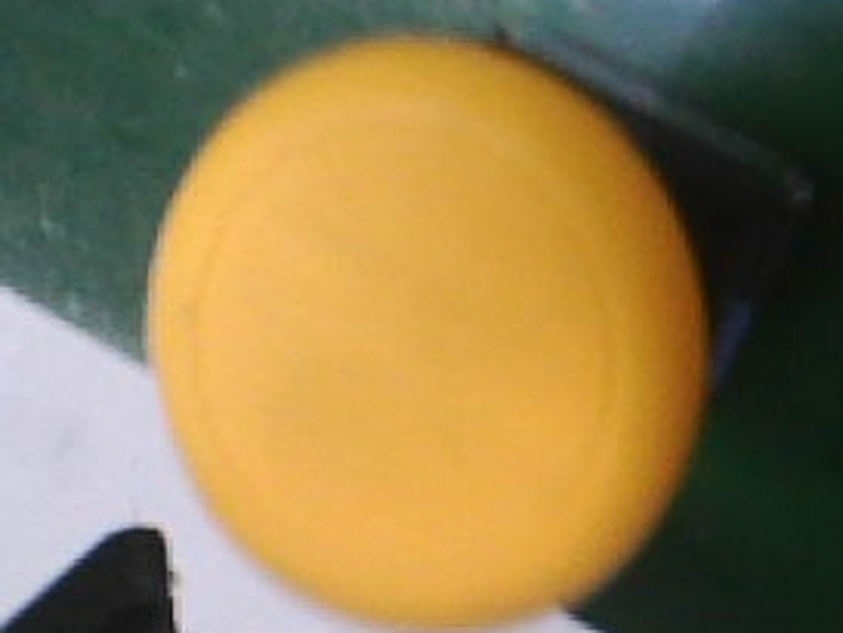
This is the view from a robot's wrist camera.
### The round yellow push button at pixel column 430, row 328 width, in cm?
I'd estimate 4.2 cm.

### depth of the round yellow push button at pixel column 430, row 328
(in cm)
Close to 11.1 cm.

